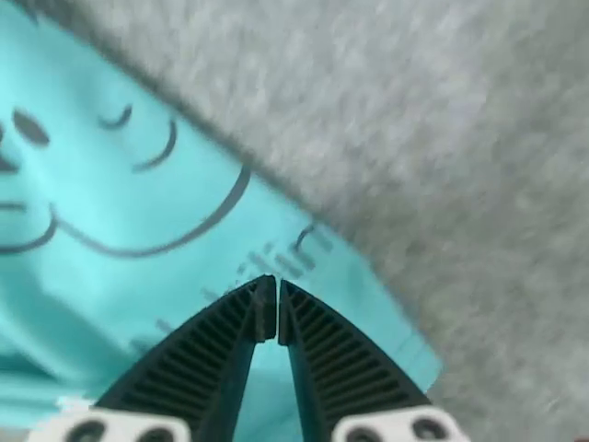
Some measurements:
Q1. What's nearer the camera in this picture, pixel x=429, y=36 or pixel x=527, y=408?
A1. pixel x=429, y=36

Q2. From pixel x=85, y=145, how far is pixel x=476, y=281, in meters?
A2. 0.138 m

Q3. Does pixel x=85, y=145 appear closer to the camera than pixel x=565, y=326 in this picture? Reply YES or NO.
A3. YES

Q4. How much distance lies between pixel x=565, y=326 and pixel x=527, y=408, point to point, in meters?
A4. 0.040 m

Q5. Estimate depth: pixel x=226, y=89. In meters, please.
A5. 0.128 m

